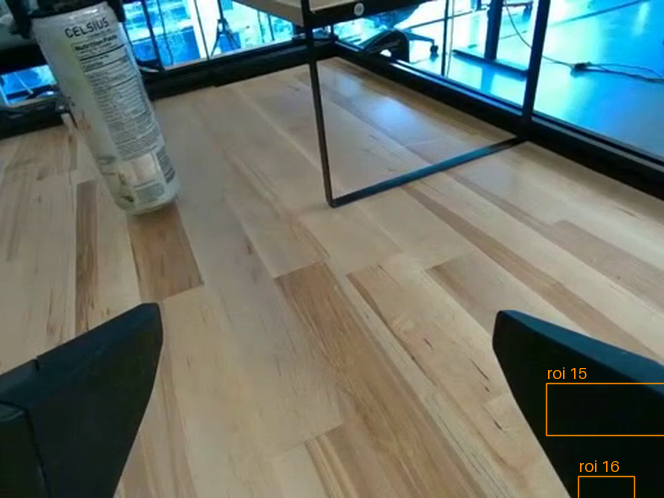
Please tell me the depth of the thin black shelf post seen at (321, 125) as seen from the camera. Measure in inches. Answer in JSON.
{"answer_in": 13.0}

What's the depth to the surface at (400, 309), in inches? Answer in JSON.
{"answer_in": 10.8}

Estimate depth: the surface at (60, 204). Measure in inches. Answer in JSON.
{"answer_in": 16.5}

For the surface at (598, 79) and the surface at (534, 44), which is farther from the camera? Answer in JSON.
{"answer": "surface at (598, 79)"}

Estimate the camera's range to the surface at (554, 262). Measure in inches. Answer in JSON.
{"answer_in": 11.7}

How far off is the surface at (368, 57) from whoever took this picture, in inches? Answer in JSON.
{"answer_in": 25.4}

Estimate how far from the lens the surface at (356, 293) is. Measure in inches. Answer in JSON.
{"answer_in": 11.3}

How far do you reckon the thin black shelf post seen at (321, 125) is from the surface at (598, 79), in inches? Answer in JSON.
{"answer_in": 121.7}

